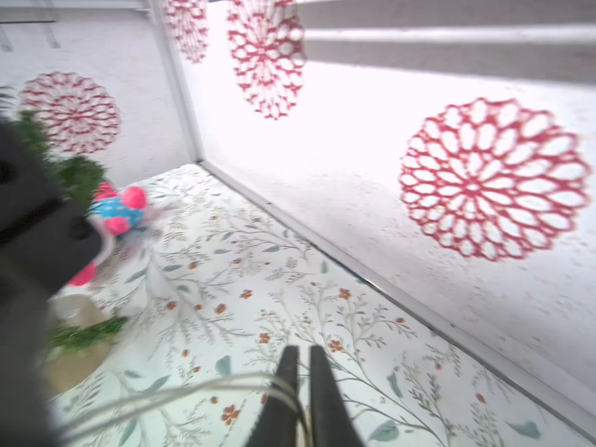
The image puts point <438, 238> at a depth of 32cm.
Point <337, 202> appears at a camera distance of 43cm.
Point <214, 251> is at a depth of 45cm.
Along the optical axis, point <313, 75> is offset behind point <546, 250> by 12cm.
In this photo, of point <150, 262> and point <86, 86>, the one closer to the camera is point <150, 262>.
